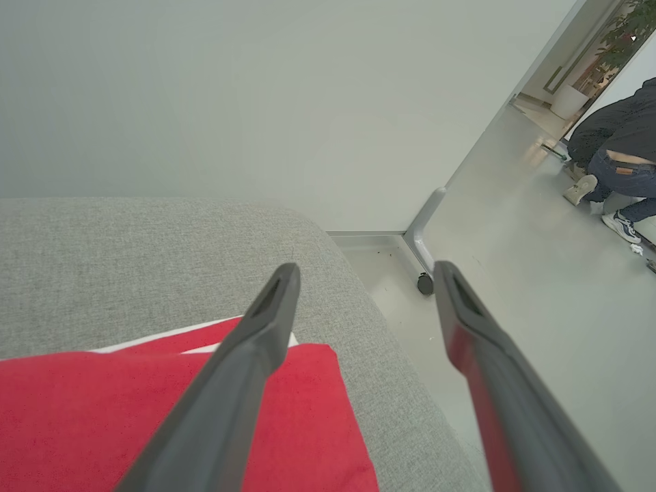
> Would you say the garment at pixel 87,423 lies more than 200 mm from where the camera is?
no
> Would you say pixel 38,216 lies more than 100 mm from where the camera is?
yes
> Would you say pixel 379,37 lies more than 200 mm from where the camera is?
yes
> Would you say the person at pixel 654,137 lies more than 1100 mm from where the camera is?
yes
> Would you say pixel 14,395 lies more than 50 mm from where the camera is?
yes
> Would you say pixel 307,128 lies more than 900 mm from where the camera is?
no
